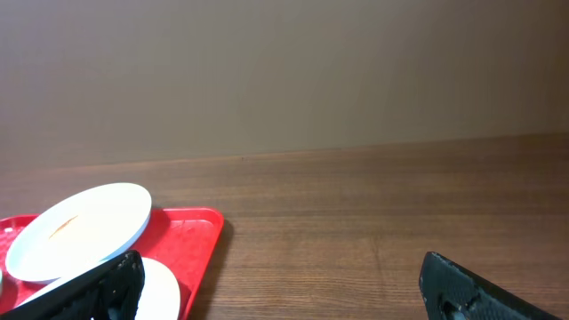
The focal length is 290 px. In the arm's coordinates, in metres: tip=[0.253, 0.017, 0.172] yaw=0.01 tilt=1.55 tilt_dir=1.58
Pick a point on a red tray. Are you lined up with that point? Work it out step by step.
Red tray: at (176, 241)
Spot straight below the gripper: below the image
Offset right in the image ≈ -0.164 m
Offset up in the image ≈ 0.232 m
Image right, in the arm's axes = (cos(yaw), sin(yaw)) = (cos(0.01), sin(0.01)) = (1.000, 0.010)
Image up, in the arm's axes = (-sin(yaw), cos(yaw)) = (-0.010, 1.000)
Move = offset right · image right + offset up · image up = -0.164 · (1.000, 0.010) + 0.232 · (-0.010, 1.000) = (-0.166, 0.230) m
Goal = tip + move = (0.253, 0.017) + (-0.166, 0.230) = (0.087, 0.247) m
Distance to move = √((-0.166)² + 0.230²) = 0.284 m
Lined up (within 0.02 m)? 0.284 ≥ 0.02, so no
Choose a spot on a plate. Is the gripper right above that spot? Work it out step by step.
Plate: at (87, 229)
Spot straight below the gripper: below the image
Offset right in the image ≈ -0.311 m
Offset up in the image ≈ 0.266 m
Image right, in the arm's axes = (cos(yaw), sin(yaw)) = (cos(0.01), sin(0.01)) = (1.000, 0.010)
Image up, in the arm's axes = (-sin(yaw), cos(yaw)) = (-0.010, 1.000)
Move = offset right · image right + offset up · image up = -0.311 · (1.000, 0.010) + 0.266 · (-0.010, 1.000) = (-0.314, 0.263) m
Goal = tip + move = (0.253, 0.017) + (-0.314, 0.263) = (-0.061, 0.280) m
Distance to move = √((-0.314)² + 0.263²) = 0.410 m
Lined up (within 0.02 m)? 0.410 ≥ 0.02, so no
